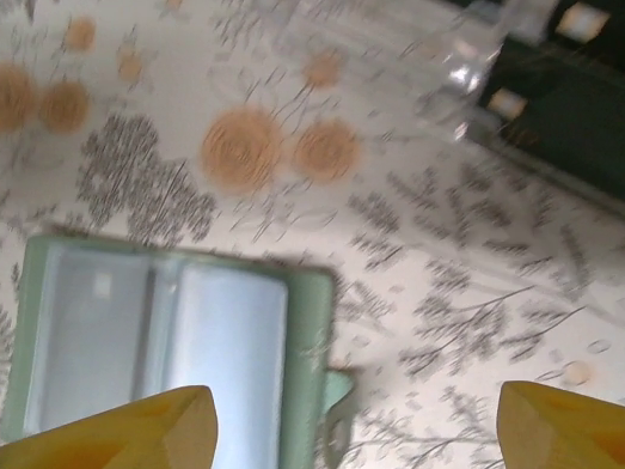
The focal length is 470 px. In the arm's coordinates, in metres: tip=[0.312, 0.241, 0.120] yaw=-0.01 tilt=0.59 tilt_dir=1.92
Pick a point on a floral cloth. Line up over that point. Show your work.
Floral cloth: pixel (117, 54)
Going straight down, the gripper lands at: (412, 338)
Error right in the image ~ -0.147 m
Error up in the image ~ 0.143 m
Image right, in the arm's axes = (cos(yaw), sin(yaw)) = (cos(-0.01), sin(-0.01)) = (1.000, -0.010)
Image up, in the arm's axes = (-sin(yaw), cos(yaw)) = (0.010, 1.000)
Move = error right * image right + error up * image up = -0.147 * (1.000, -0.010) + 0.143 * (0.010, 1.000) = (-0.146, 0.144) m
New position = tip + move = (0.312, 0.241) + (-0.146, 0.144) = (0.166, 0.385) m
Length of the move = sqrt((-0.146)**2 + 0.144**2) = 0.205 m
Already lined up (within 0.02 m)? 0.205 >= 0.02, so no
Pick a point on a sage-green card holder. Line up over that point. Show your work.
Sage-green card holder: pixel (123, 322)
Going straight down, the gripper lands at: (412, 338)
Error right in the image ~ -0.138 m
Error up in the image ~ 0.006 m
Image right, in the arm's axes = (cos(yaw), sin(yaw)) = (cos(-0.01), sin(-0.01)) = (1.000, -0.010)
Image up, in the arm's axes = (-sin(yaw), cos(yaw)) = (0.010, 1.000)
Move = error right * image right + error up * image up = -0.138 * (1.000, -0.010) + 0.006 * (0.010, 1.000) = (-0.138, 0.007) m
New position = tip + move = (0.312, 0.241) + (-0.138, 0.007) = (0.174, 0.248) m
Length of the move = sqrt((-0.138)**2 + 0.007**2) = 0.138 m
Already lined up (within 0.02 m)? 0.138 >= 0.02, so no
